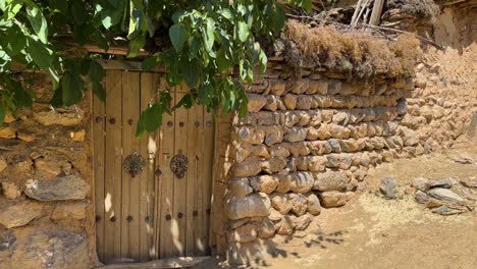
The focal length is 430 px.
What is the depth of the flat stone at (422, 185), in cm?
453.1
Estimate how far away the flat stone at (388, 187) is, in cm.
454.7
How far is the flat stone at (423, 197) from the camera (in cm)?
437.7
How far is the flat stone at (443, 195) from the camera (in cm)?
430.9
